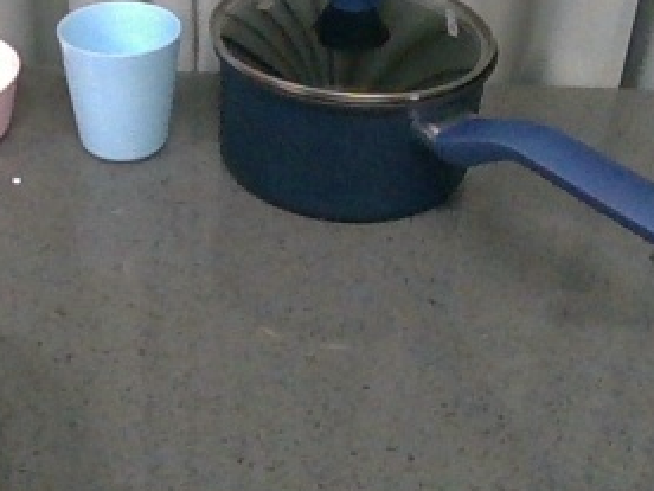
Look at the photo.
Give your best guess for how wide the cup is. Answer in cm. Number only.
6.4
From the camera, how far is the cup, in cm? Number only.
56.6
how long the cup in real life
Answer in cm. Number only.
10.9
